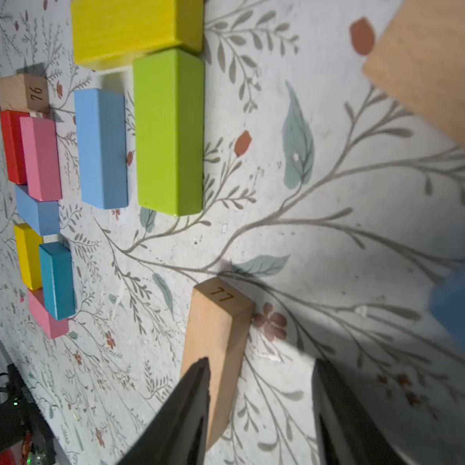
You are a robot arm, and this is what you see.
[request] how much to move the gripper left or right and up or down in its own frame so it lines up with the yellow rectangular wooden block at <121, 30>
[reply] Left 3 in, then up 4 in.
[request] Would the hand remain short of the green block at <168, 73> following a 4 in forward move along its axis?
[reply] No.
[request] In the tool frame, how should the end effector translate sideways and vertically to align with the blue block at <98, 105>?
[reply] Left 3 in, then up 3 in.
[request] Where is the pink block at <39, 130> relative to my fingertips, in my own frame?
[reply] Left 7 in, then up 2 in, then forward 6 in.
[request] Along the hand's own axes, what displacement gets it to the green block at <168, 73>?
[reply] Left 1 in, then up 4 in, then forward 2 in.
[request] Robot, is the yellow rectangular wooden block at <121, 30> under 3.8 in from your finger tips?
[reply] No.
